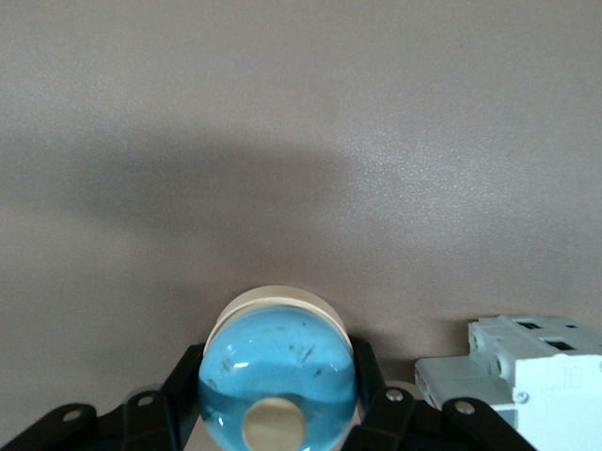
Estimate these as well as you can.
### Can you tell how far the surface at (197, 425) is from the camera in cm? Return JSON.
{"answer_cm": 15.6}

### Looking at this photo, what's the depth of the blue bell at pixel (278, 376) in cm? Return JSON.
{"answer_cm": 11.5}

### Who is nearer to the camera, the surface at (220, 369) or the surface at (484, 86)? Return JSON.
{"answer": "surface at (220, 369)"}

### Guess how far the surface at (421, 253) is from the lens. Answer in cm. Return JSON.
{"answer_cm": 14.7}

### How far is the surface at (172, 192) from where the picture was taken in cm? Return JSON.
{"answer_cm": 14.4}

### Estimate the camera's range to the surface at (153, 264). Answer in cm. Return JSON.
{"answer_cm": 14.7}

